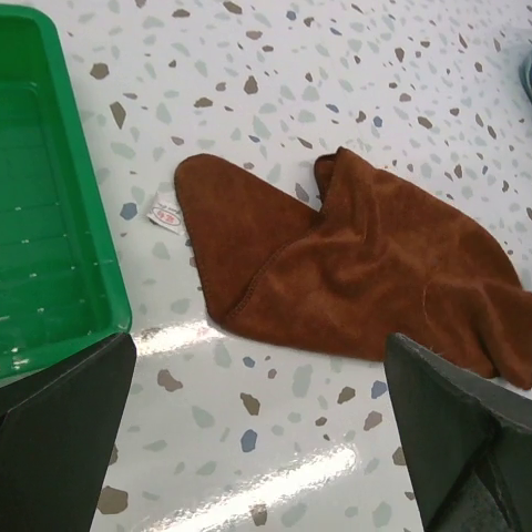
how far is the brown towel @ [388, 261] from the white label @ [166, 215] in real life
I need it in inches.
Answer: The distance is about 7.8 inches.
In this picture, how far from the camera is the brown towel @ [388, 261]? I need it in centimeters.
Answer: Close to 39.2 centimeters.
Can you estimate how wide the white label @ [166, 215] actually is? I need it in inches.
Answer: Close to 1.0 inches.
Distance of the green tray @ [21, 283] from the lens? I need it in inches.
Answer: The green tray @ [21, 283] sits about 11.3 inches away.
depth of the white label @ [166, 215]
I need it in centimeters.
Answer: About 34.7 centimeters.
